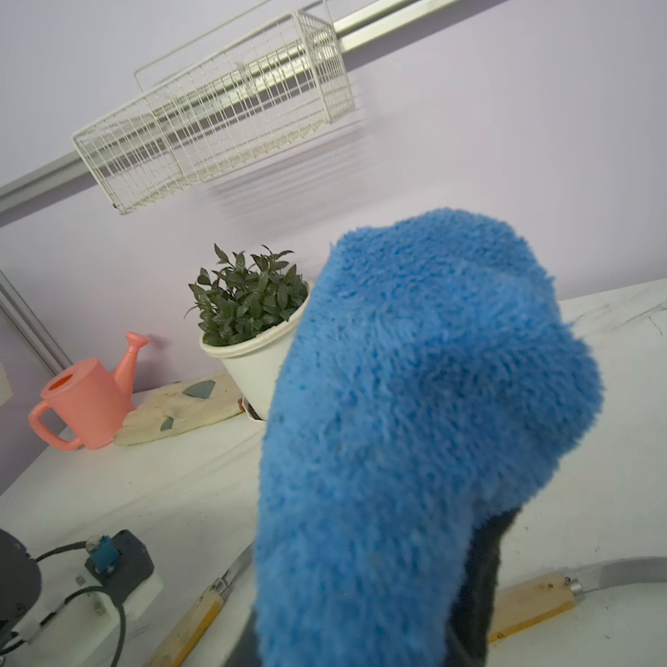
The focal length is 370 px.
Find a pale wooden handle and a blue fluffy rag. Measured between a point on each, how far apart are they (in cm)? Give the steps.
Pale wooden handle: at (527, 603), depth ≈ 25.5 cm
Blue fluffy rag: at (438, 392), depth ≈ 5.9 cm
Offset across the image ≈ 20.1 cm
Depth offset = 25.5 − 5.9 = 19.6 cm
Total distance = √(offset across the image² + depth offset²) = √(20.1² + 19.6²) = 28.1 cm
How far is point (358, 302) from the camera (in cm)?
7.1
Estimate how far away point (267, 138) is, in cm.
50.8
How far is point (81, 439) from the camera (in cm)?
64.2
